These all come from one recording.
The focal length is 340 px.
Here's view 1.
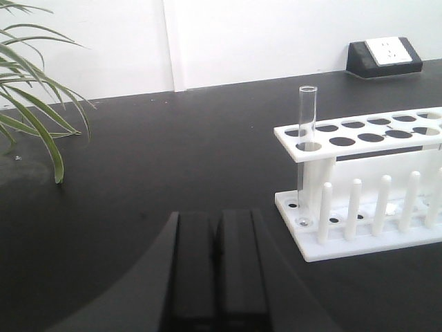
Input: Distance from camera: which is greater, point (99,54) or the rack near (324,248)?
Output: point (99,54)
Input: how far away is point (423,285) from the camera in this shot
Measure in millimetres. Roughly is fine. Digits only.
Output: 298
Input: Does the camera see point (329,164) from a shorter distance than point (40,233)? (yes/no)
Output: yes
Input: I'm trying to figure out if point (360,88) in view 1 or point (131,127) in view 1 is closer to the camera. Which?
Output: point (131,127) in view 1
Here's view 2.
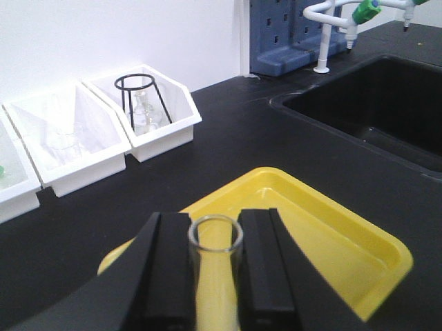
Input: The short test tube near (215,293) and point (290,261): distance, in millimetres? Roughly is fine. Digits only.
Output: 26
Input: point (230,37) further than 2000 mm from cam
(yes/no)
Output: no
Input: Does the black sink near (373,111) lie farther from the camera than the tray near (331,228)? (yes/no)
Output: yes
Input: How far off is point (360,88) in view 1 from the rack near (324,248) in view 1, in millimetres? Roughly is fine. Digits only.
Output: 528
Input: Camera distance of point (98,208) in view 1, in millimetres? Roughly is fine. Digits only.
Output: 428
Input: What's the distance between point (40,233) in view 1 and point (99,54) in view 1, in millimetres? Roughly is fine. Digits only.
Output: 499
